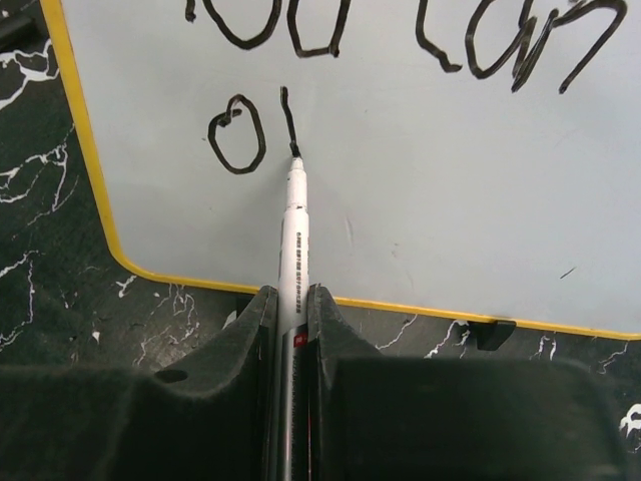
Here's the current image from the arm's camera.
What's the distance to the surface at (447, 271) from the camera position? A rough figure will do. Spell it out.
Answer: Nine inches
What's the as-the-crow-flies distance from the surface at (447, 271) to the white marker at (294, 225)? A rough figure will do. Spell it out.
Answer: Five inches
Estimate how far from the lens the white marker at (294, 225) is. A rough figure will do. Spell it out.
Answer: Six inches
distance camera the surface at (637, 27)
A rough figure will do. Spell it out.
Answer: Six inches
Find which of the surface at (369, 281) and the surface at (169, 142) lies farther from the camera.
Answer: The surface at (369, 281)
Hey, which is nearer the camera, the surface at (292, 384) or the surface at (89, 209)?
Answer: The surface at (292, 384)
What's the range from the camera to the surface at (196, 86)? A rough figure will do. Spell it out.
Answer: Six inches
